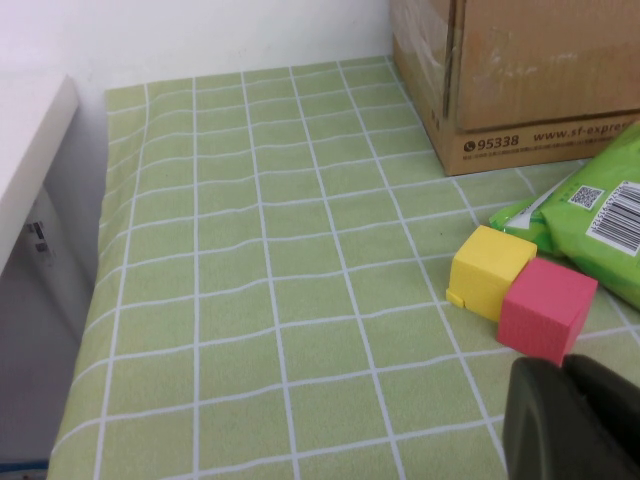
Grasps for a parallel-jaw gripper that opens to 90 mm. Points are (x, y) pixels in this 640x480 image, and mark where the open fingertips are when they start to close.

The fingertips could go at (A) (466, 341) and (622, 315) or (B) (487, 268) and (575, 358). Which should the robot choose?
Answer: A

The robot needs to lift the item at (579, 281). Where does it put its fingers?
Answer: [[438, 285], [598, 320]]

